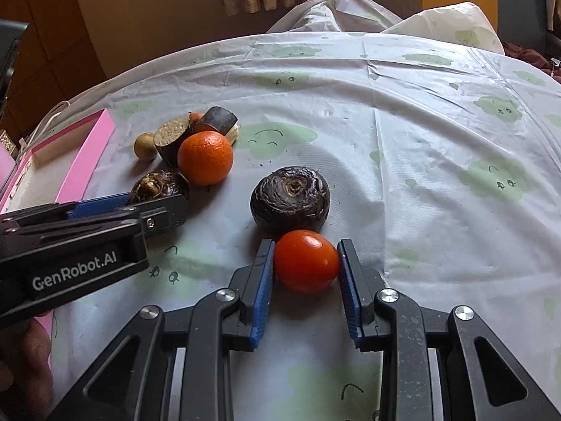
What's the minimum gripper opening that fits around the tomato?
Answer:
3.0 cm or so.
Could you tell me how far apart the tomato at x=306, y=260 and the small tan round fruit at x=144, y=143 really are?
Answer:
It comes to 17.9 cm.
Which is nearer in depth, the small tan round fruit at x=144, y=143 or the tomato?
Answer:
That would be the tomato.
